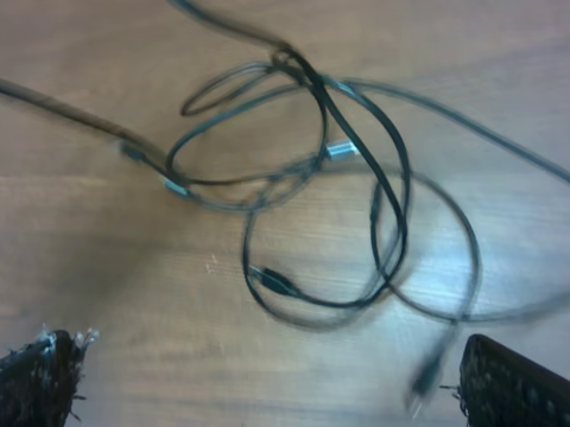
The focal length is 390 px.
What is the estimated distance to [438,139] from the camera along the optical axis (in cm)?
32.1

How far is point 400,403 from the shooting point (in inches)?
11.10

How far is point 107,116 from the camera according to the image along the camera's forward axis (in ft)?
1.55

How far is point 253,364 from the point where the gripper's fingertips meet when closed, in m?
0.25

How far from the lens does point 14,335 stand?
0.44 metres

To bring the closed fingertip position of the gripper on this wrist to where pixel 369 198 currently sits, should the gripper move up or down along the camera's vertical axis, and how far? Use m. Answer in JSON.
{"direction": "up", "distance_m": 0.047}

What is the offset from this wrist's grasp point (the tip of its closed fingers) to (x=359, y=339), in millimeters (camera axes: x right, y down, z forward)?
(61, 65, 208)

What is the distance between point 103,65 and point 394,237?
43.6 cm

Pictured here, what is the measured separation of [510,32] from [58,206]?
507 mm

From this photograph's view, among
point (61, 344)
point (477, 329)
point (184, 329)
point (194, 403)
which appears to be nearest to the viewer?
point (61, 344)

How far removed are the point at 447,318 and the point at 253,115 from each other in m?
0.26

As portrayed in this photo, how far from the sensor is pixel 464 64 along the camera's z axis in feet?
1.08

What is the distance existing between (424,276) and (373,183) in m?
0.09

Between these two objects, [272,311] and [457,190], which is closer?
[457,190]

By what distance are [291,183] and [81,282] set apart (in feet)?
0.85

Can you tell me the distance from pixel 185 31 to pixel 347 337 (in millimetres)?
394

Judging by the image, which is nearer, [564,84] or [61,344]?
[61,344]

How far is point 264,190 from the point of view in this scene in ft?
1.20

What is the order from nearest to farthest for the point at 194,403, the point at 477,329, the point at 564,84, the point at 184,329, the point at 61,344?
1. the point at 61,344
2. the point at 477,329
3. the point at 564,84
4. the point at 194,403
5. the point at 184,329

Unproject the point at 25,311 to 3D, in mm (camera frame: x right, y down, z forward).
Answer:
(-303, 114, 439)

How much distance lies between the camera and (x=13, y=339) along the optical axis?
0.43 meters

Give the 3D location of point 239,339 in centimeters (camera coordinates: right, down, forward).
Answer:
(-4.0, 11.1, 33.8)

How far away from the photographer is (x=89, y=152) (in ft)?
1.54

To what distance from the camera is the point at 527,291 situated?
272 millimetres

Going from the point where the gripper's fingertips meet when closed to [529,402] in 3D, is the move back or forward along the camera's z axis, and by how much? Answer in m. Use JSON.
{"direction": "back", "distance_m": 0.023}

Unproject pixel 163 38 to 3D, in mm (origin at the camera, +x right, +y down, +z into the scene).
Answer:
(-152, -218, 473)

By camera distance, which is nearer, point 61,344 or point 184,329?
point 61,344
